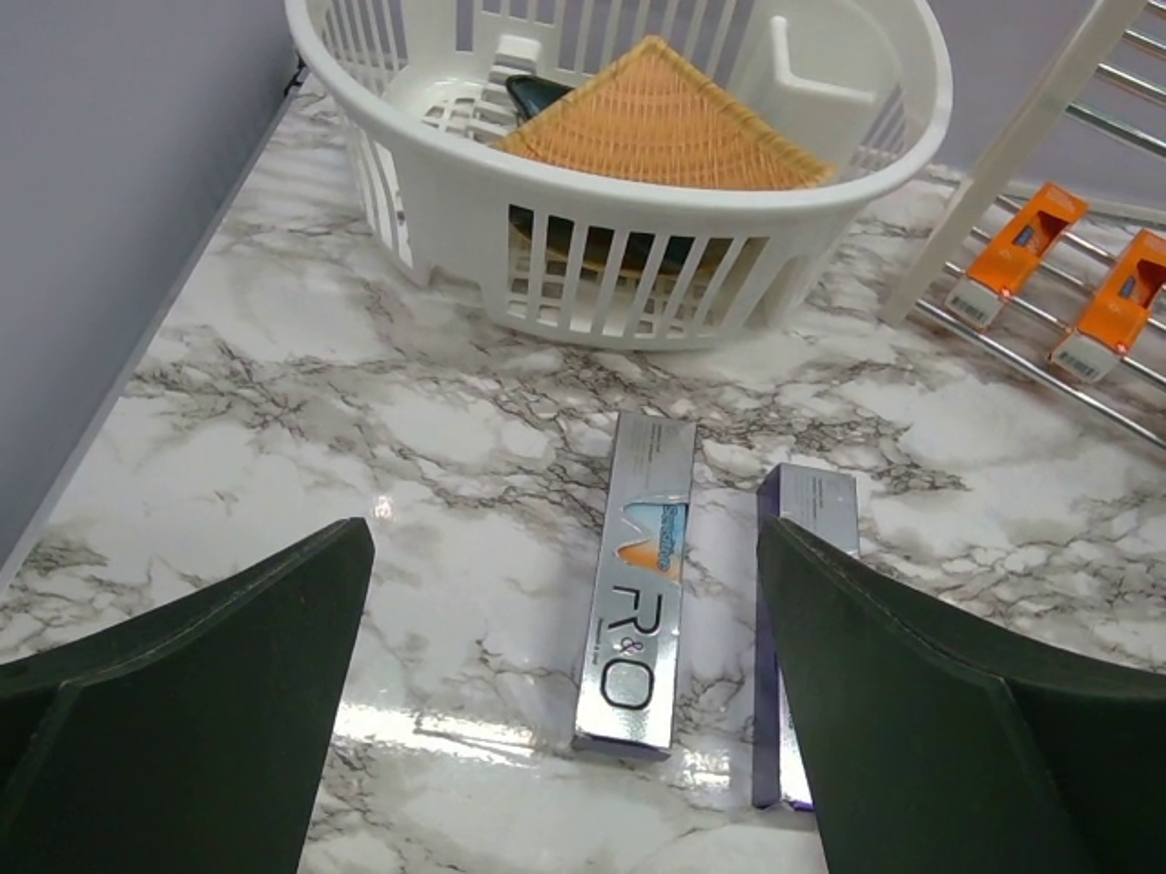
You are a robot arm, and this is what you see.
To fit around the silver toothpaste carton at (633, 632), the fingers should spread 4 centimeters.
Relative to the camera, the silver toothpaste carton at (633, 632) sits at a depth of 36 centimeters.
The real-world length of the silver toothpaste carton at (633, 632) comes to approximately 19 centimeters.
